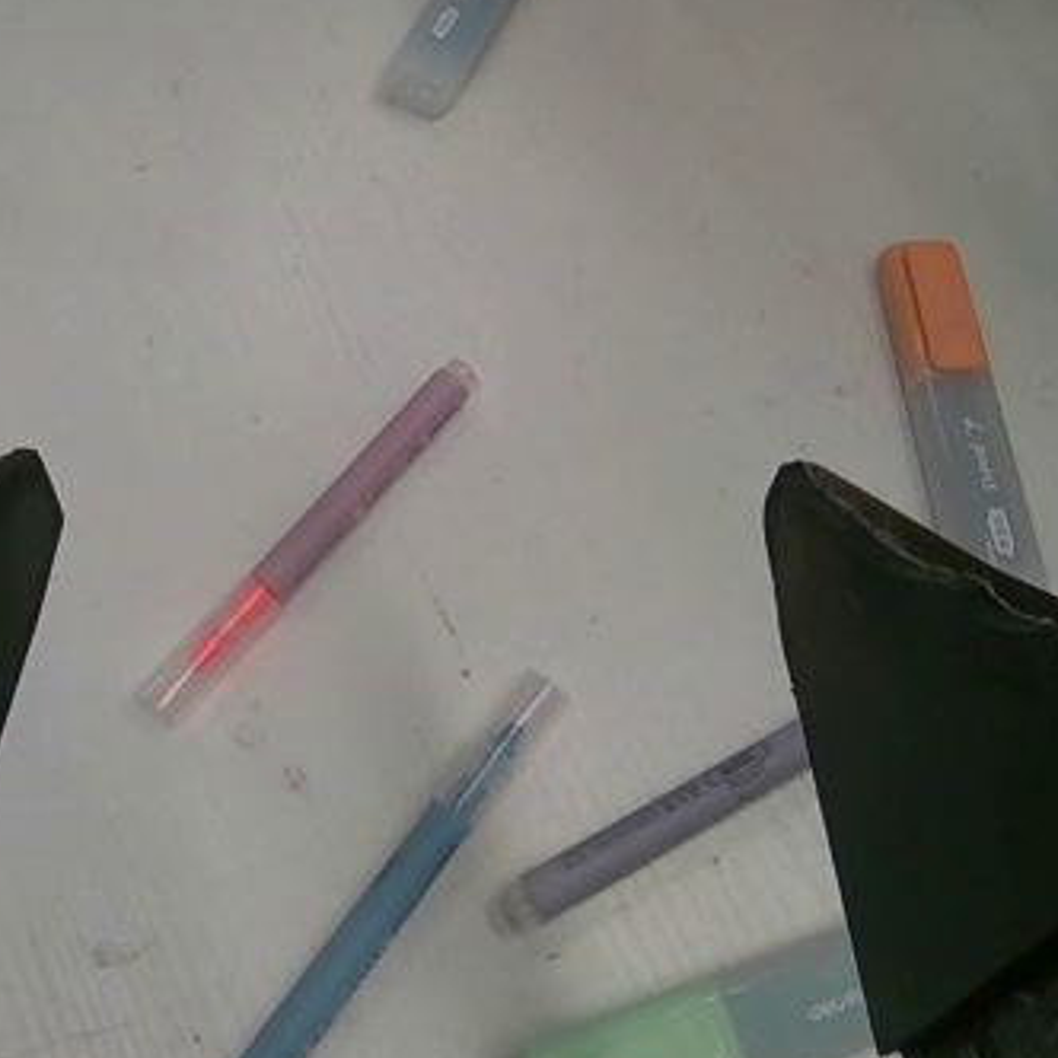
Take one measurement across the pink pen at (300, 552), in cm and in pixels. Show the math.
Physical span ≈ 12.2 cm
Edges: (152, 712), (471, 370)
Span in the image = √((471 − 152)² + (712 − 370)²) = 468 px
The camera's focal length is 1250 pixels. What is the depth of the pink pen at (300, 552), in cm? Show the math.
Depth = focal length × physical span / span in the image = 1250 × 12.2 / 468 = 32.6 cm
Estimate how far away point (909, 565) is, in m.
0.11
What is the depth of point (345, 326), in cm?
35.8
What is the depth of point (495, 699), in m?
0.31
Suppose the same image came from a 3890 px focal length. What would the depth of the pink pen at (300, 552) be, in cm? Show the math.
Depth = focal length × physical span / span in the image = 3890 × 12.2 / 468 = 101.4 cm
